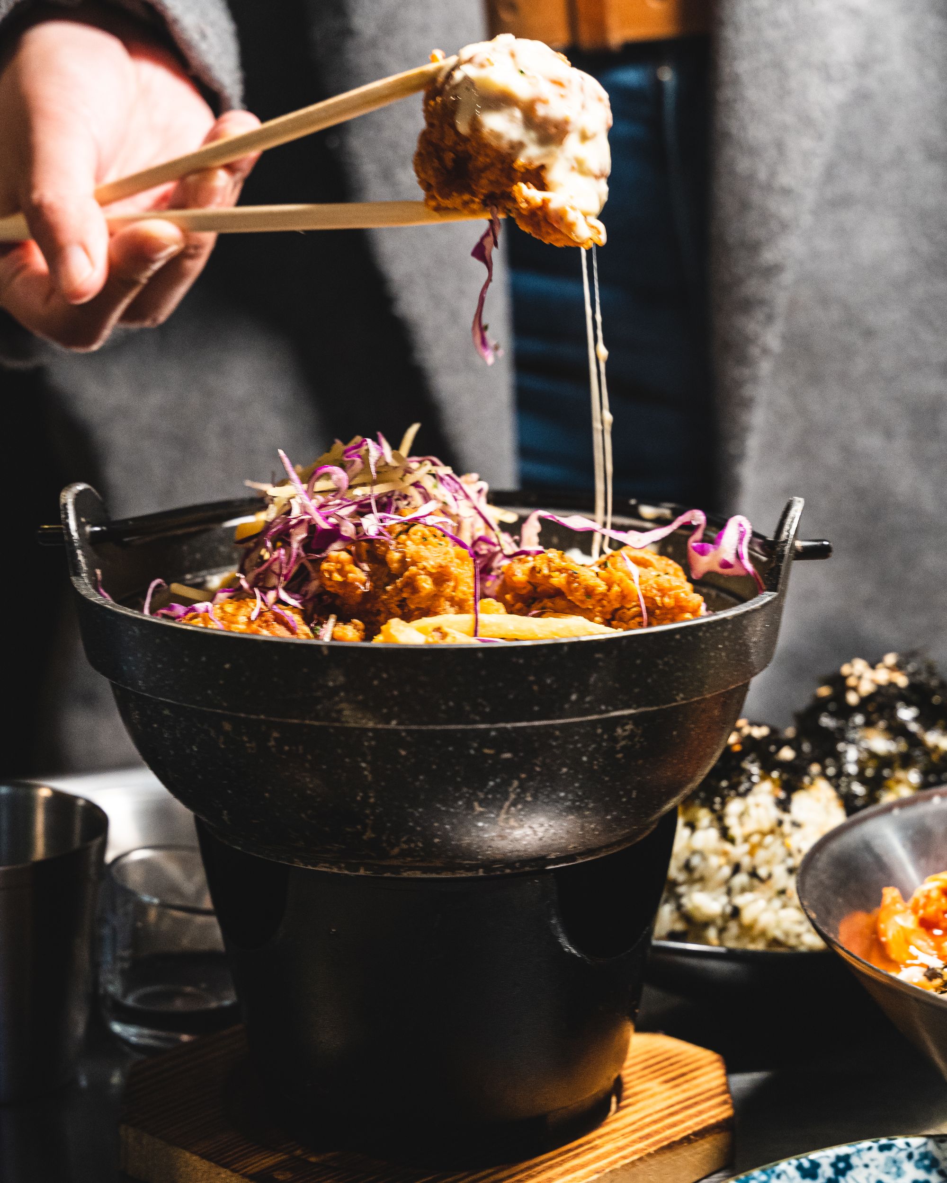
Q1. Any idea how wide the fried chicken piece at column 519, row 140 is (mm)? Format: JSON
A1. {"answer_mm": 53}

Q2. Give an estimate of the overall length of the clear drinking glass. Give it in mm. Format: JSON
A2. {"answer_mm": 67}

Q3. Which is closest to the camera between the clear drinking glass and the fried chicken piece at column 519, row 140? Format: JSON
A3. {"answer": "fried chicken piece"}

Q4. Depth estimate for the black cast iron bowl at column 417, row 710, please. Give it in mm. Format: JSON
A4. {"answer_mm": 415}

